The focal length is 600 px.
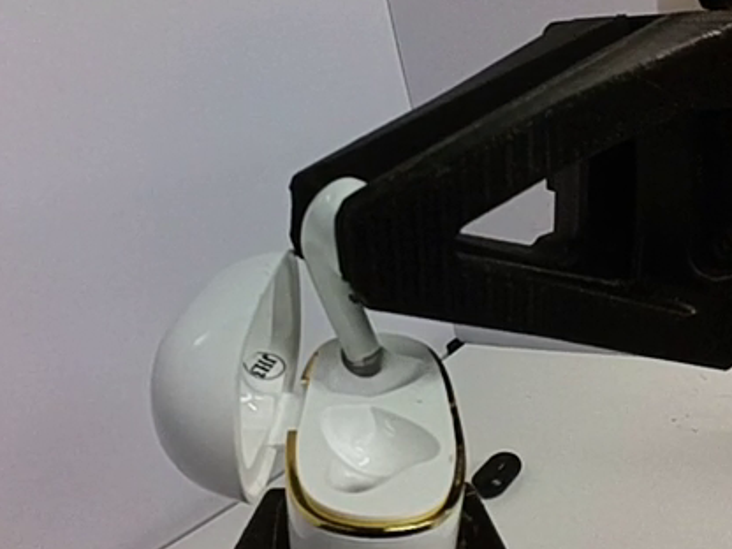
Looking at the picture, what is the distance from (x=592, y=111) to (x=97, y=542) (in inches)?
26.44

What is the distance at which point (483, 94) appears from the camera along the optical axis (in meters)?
0.104

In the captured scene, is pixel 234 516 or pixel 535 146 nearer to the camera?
pixel 535 146

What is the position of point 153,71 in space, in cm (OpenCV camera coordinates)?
(-23.9, -22.3, 61.3)

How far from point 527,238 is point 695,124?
0.791 metres

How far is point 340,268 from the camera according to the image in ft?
0.296

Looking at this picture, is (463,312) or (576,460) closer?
(463,312)

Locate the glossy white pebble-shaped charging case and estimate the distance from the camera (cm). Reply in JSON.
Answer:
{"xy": [370, 507], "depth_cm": 6.6}

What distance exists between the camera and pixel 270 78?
2.422 ft

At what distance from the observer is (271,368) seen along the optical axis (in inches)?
3.56

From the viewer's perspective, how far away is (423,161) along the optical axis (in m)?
0.085

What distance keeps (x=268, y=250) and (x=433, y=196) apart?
0.677 m

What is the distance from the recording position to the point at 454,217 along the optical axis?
0.085m

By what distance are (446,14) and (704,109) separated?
2.819 feet

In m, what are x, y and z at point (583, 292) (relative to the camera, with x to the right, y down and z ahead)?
(0.035, 0.003, 0.092)

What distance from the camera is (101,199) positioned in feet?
1.895

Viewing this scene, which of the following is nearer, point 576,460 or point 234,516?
point 576,460

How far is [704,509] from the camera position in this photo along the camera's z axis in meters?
0.471
